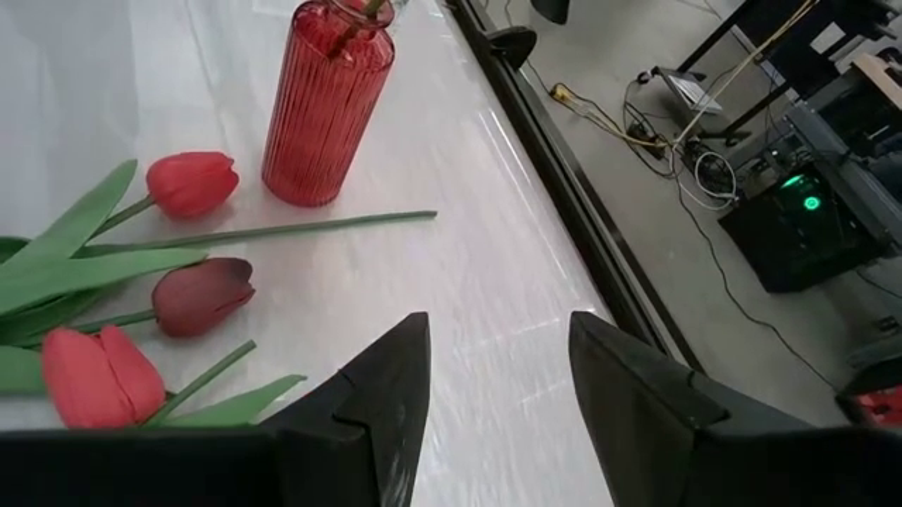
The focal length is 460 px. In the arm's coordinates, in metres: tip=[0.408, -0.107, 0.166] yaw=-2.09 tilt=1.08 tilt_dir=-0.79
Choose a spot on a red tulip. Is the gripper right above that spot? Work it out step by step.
Red tulip: at (190, 183)
Spot straight below the gripper: (333, 475)
Offset right in the image ~ -0.107 m
Offset up in the image ~ 0.128 m
Image right, in the arm's axes = (cos(yaw), sin(yaw)) = (cos(-2.09), sin(-2.09)) = (-0.496, -0.868)
Image up, in the arm's axes = (-sin(yaw), cos(yaw)) = (0.868, -0.496)
Move = offset right * image right + offset up * image up = -0.107 * (-0.496, -0.868) + 0.128 * (0.868, -0.496) = (0.164, 0.029) m
Goal = tip + move = (0.408, -0.107) + (0.164, 0.029) = (0.572, -0.078) m
Distance to move = sqrt(0.164**2 + 0.029**2) = 0.167 m
Lined up (within 0.02 m)? 0.167 >= 0.02, so no
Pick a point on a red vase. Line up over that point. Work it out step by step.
Red vase: at (324, 104)
Spot straight below the gripper: (333, 475)
Offset right in the image ~ -0.054 m
Offset up in the image ~ 0.151 m
Image right, in the arm's axes = (cos(yaw), sin(yaw)) = (cos(-2.09), sin(-2.09)) = (-0.496, -0.868)
Image up, in the arm's axes = (-sin(yaw), cos(yaw)) = (0.868, -0.496)
Move = offset right * image right + offset up * image up = -0.054 * (-0.496, -0.868) + 0.151 * (0.868, -0.496) = (0.158, -0.028) m
Goal = tip + move = (0.408, -0.107) + (0.158, -0.028) = (0.566, -0.135) m
Distance to move = sqrt(0.158**2 + (-0.028)**2) = 0.160 m
Lined up to begin with (within 0.02 m)? 0.160 >= 0.02, so no
